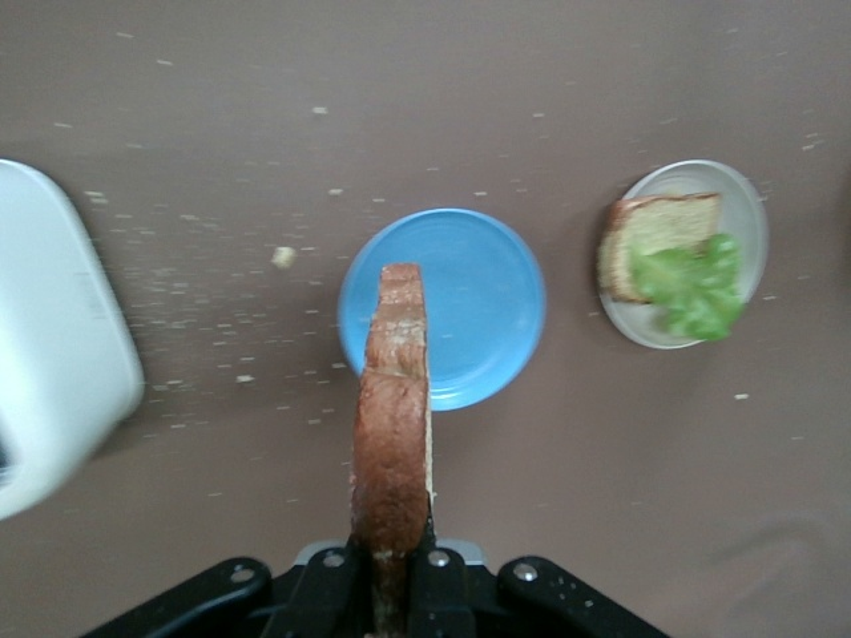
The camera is 48.5 cm above the tabletop.
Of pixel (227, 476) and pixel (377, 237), pixel (377, 237) is higher.
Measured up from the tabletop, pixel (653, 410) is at 0.0 cm.
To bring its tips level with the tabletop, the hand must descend 34.4 cm.
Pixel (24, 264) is 11.3 cm above the tabletop.
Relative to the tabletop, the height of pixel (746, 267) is 1.9 cm.
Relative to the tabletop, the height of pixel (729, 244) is 3.4 cm.
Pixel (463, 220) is 1.7 cm above the tabletop.
